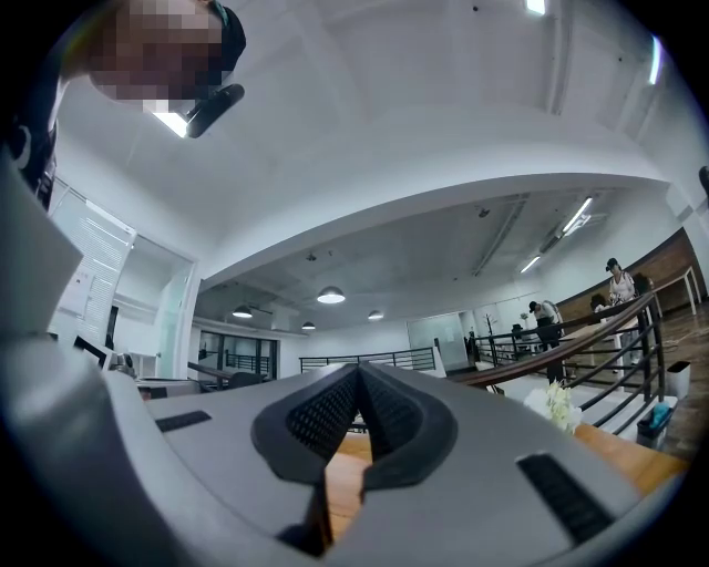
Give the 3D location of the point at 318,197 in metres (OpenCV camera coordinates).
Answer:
(-0.359, -0.787, 1.442)

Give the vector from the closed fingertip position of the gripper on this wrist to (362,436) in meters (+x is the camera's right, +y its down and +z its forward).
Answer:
(0.034, 0.675, 0.514)

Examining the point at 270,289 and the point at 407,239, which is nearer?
the point at 407,239

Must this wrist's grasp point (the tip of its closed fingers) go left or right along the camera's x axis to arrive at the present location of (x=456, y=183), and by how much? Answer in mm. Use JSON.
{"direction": "right", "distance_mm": 686}

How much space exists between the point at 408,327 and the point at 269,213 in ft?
20.785

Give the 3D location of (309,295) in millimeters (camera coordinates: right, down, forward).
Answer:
(-1704, 469, 5876)

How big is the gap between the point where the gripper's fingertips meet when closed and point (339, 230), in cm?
130.7

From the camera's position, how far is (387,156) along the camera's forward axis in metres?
1.325

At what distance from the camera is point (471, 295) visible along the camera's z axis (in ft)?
18.259

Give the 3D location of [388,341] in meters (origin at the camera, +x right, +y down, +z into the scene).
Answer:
(1.269, 2.426, 6.541)

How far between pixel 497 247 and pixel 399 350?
16.553 ft

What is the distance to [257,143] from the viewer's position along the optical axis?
167.3 centimetres

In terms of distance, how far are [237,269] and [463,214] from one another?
4.114 m

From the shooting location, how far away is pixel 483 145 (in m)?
0.990

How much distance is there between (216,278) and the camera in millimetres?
1817

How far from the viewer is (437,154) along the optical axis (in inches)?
44.21

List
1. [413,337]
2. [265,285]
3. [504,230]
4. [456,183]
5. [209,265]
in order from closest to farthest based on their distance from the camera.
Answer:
[456,183], [209,265], [504,230], [265,285], [413,337]

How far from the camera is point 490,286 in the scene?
5.365m

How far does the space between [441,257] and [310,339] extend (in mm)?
6156

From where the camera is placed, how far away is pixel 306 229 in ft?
4.280

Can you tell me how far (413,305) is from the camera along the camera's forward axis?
243.50 inches

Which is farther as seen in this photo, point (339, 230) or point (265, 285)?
point (265, 285)

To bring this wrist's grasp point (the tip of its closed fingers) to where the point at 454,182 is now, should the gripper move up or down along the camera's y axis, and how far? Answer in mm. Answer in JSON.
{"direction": "up", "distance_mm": 741}

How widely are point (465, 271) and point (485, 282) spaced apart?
1120mm

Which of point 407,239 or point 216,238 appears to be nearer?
point 216,238

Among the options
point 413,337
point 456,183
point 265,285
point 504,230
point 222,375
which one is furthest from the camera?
point 413,337

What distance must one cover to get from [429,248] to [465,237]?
995mm
